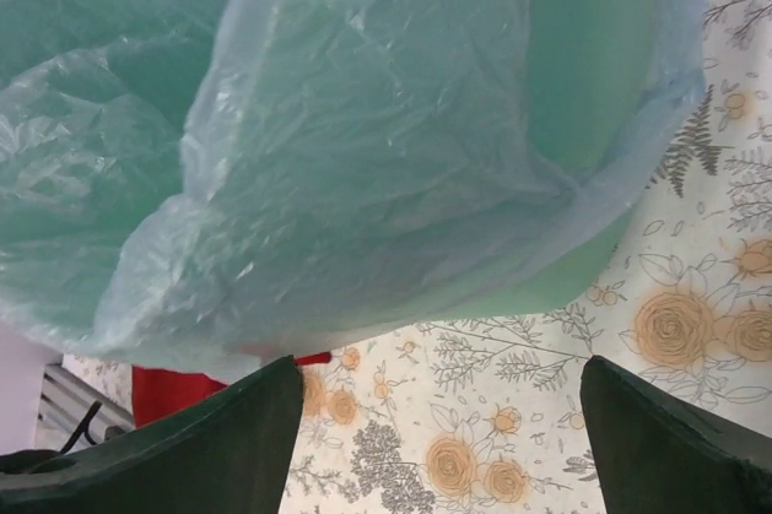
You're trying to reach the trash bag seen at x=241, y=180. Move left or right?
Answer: left
